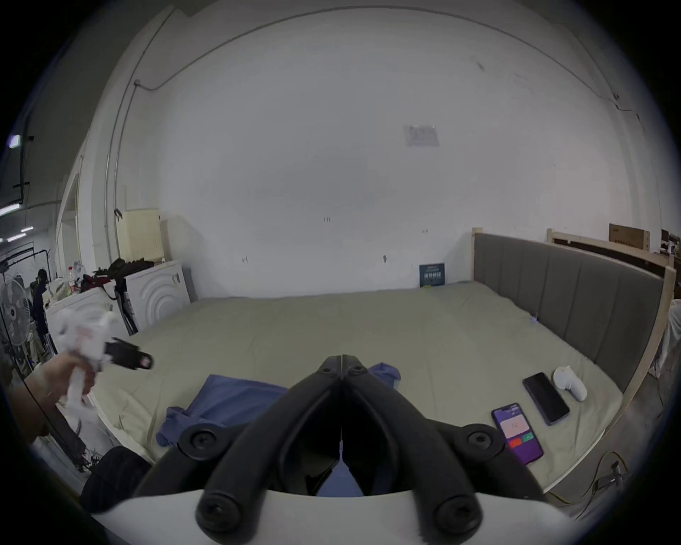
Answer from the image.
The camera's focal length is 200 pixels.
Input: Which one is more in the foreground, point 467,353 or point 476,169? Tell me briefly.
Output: point 467,353
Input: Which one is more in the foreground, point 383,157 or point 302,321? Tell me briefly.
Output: point 302,321
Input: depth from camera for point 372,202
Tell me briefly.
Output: About 1187mm from the camera.
